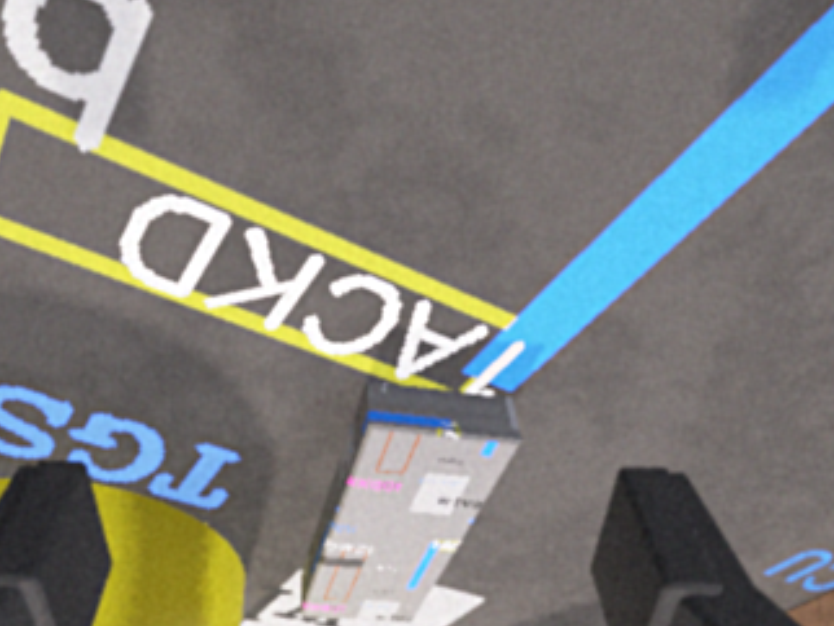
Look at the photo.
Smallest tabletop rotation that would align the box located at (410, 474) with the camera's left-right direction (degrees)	75
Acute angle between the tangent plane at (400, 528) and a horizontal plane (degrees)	0
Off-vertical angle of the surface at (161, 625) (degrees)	0
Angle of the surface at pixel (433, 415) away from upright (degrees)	0
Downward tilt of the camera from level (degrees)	45
